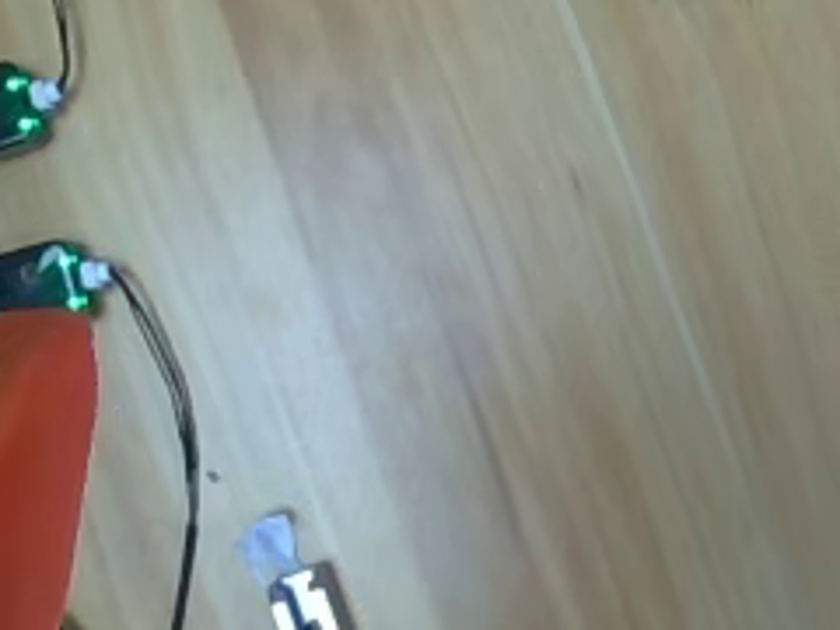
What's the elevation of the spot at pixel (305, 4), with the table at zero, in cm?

Its height is 0.0 centimeters.

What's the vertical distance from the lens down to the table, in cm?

The camera is at 37.8 centimeters.

